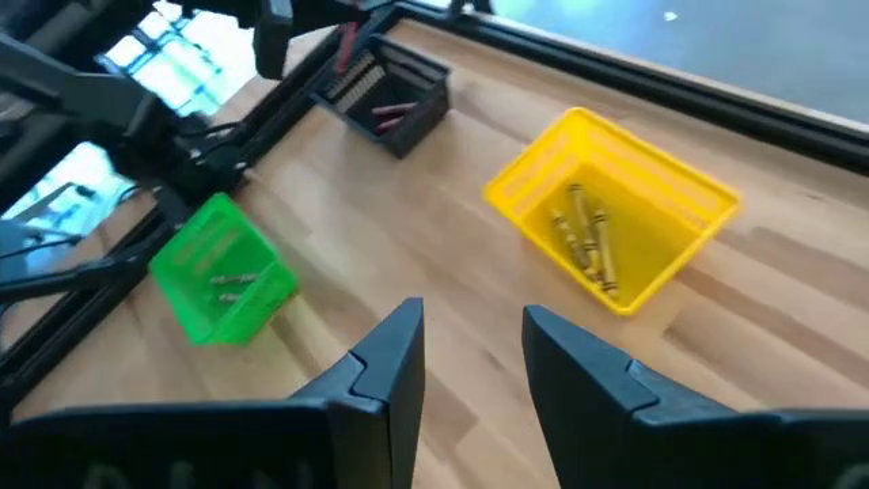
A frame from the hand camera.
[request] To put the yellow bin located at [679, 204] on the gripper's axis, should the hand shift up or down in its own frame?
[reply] down
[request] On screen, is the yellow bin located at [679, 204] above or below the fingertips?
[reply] above
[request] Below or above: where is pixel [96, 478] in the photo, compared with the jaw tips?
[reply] below
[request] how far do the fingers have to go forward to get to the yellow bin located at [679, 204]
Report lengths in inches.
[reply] 9.0
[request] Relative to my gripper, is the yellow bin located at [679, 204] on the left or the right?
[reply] right
